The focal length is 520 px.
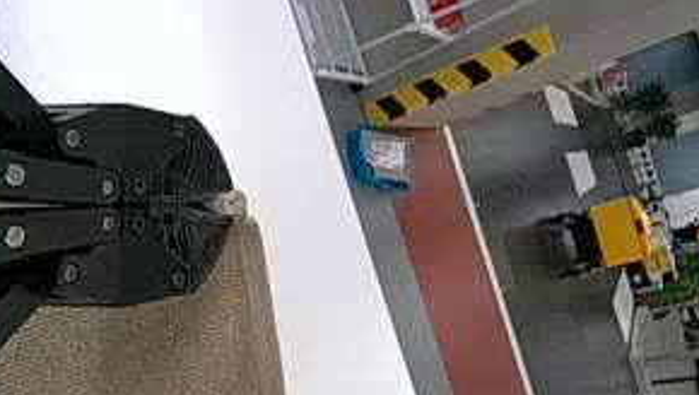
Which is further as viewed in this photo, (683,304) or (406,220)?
(683,304)

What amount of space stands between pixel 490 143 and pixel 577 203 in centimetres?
266.6

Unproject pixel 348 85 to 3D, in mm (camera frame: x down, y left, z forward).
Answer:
(-456, -1, 2145)

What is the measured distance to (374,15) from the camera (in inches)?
82.92

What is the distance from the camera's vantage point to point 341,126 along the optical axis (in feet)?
6.61

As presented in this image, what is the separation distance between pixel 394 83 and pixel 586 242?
301.3 centimetres

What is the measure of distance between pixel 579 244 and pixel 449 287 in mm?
2439

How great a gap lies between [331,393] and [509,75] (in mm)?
1914

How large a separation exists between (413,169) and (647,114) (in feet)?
39.63

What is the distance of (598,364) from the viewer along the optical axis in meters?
4.37

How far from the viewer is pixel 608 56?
2.17m

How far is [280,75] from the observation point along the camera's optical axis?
15.75 inches

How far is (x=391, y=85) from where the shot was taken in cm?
208.9

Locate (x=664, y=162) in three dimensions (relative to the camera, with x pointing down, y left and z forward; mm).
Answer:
(-876, -7812, 12179)

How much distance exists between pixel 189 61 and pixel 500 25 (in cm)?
171.7

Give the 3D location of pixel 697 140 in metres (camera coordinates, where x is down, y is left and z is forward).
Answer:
(-1.377, -8.400, 11.730)

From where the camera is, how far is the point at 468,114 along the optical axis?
8.617 ft

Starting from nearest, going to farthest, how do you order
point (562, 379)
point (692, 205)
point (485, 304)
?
1. point (485, 304)
2. point (562, 379)
3. point (692, 205)

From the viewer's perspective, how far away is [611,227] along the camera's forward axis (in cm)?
410.7

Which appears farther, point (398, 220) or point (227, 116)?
point (398, 220)

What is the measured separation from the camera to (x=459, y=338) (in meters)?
2.33

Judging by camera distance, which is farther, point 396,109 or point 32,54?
point 396,109

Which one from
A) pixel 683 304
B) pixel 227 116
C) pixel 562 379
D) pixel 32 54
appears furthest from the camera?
pixel 683 304
